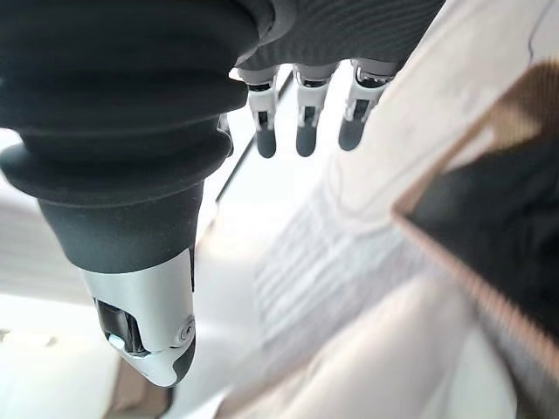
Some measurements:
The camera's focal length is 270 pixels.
**Which is closer to the camera if you compare the spot at (416, 28) and the spot at (485, 326)?**
the spot at (416, 28)

**How far is it from the spot at (457, 340) over to the spot at (356, 305)? [millimetres] Roughly is fine.**
approximately 419 millimeters

**So how far away from us is the spot at (356, 305) in this picture? [millimetres] Roughly is fine.**
approximately 700 millimeters

